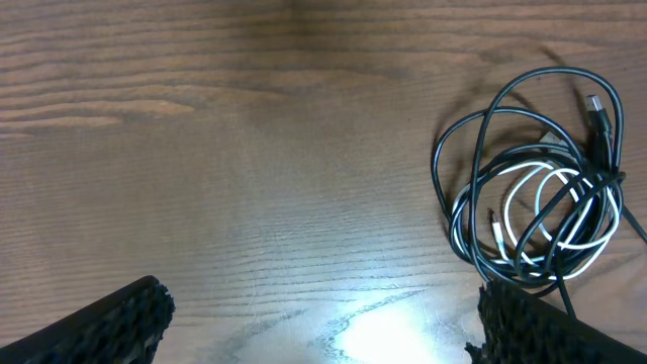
How much distance separates the camera from the spot at pixel (503, 326)?
[A] 0.161 m [B] 0.085 m [C] 0.045 m
[B]
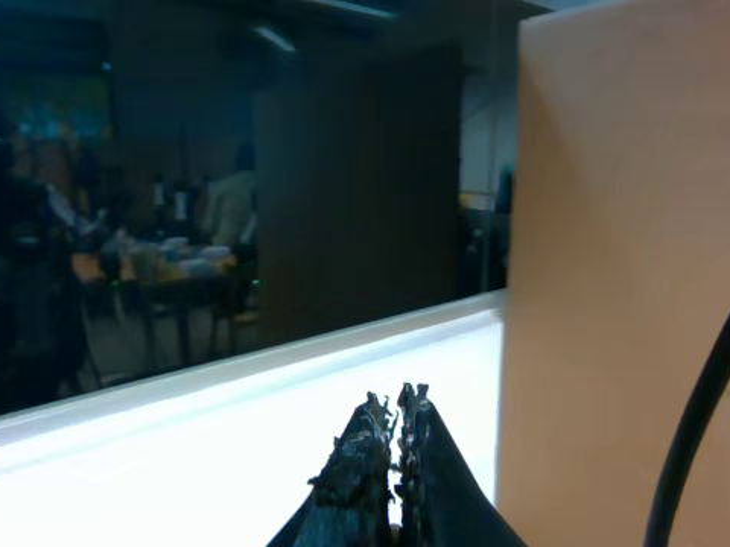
How much distance separates the camera from the spot at pixel (695, 107)?
[A] 0.458 m [B] 0.219 m
[A]
